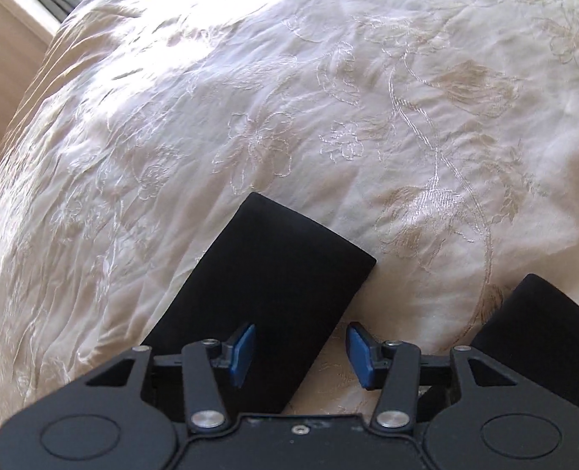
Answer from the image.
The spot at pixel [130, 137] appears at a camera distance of 31cm.
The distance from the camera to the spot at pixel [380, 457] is 4cm.
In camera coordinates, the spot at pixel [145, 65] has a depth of 40cm.
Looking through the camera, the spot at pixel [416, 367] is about 7cm away.
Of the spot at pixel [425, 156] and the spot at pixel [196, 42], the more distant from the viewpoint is the spot at pixel [196, 42].
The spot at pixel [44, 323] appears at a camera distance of 28cm.
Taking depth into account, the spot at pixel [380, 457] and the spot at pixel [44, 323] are 39cm apart.
